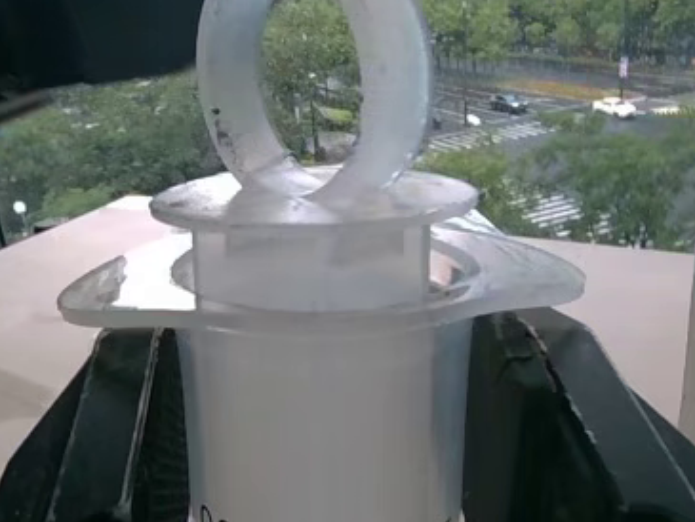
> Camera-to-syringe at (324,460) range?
Somewhere near 78 millimetres.
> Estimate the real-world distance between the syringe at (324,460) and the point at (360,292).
18 millimetres or so.
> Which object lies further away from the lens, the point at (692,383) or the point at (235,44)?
I think the point at (692,383).
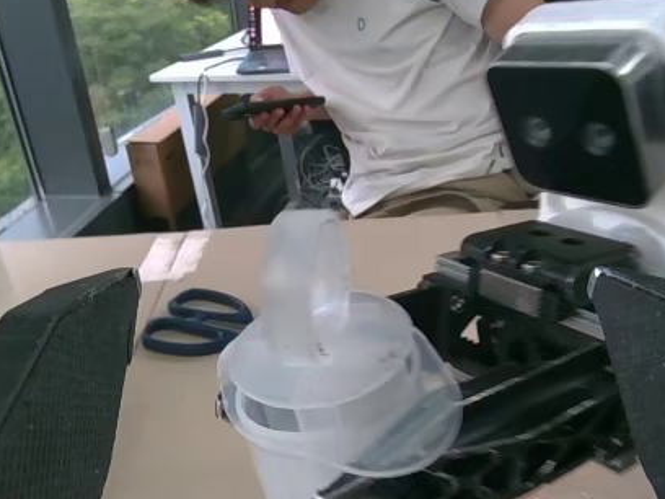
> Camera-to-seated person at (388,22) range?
Somewhere near 980 millimetres.
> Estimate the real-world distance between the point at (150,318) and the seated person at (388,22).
654 millimetres or so.
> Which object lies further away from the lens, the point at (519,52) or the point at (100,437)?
I think the point at (519,52).
